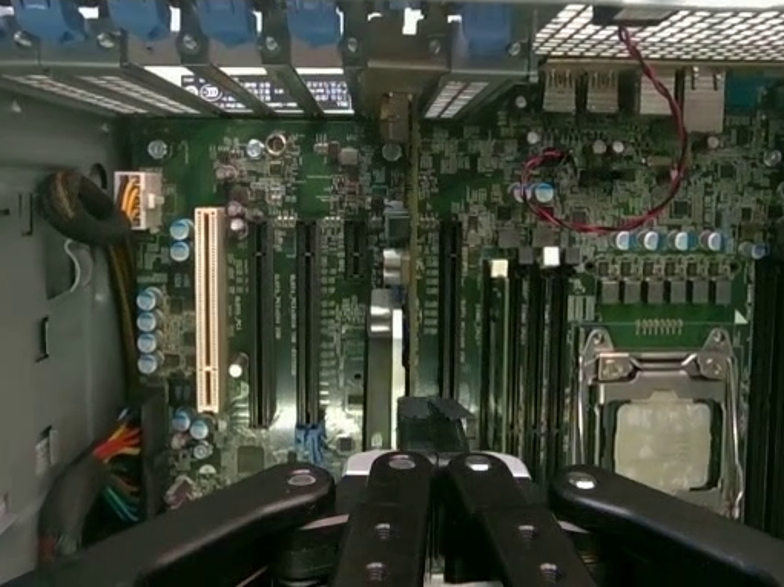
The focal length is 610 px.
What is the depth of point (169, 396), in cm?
26.1
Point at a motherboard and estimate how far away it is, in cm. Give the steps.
Position in the image: (332, 272)
Endpoints: (140, 295), (754, 295)
Size in pixels = 754 - 140 = 614 px
Real size: about 27.0 cm
Distance = focal length * real size / size in pixels = 610 * 27.0 / 614 = 26.8 cm
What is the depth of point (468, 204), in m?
0.27
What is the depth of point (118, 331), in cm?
25.9
